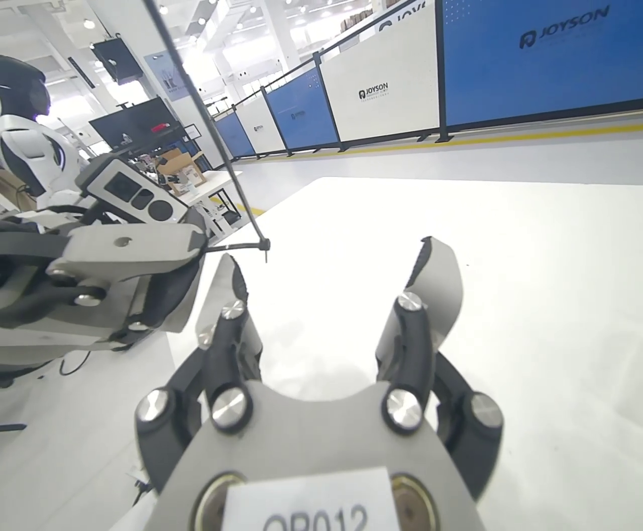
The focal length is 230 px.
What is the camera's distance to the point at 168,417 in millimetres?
63

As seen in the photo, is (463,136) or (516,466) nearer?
(516,466)

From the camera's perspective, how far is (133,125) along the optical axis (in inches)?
113.37

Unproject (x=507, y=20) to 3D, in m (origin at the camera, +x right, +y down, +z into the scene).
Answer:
(1.210, -1.627, 1.585)

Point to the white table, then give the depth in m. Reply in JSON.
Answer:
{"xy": [503, 302], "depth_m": 0.248}

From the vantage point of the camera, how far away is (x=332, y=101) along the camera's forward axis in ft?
9.468

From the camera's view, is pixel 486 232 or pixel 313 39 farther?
pixel 313 39

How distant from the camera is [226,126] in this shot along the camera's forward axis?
4.588 m

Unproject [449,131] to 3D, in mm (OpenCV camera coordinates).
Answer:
(1161, -1212, 2303)

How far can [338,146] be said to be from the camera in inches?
128.90

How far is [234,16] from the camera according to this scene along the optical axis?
4.024m

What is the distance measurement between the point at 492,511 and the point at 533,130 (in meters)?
2.514

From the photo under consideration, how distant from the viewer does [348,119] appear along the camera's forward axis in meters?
2.915

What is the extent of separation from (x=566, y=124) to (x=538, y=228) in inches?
88.79

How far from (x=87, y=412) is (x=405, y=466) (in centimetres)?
216.5

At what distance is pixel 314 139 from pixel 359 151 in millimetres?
982

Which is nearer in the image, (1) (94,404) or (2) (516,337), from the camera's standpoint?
(2) (516,337)

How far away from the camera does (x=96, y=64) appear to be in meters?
3.294

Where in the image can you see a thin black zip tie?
(239, 246)
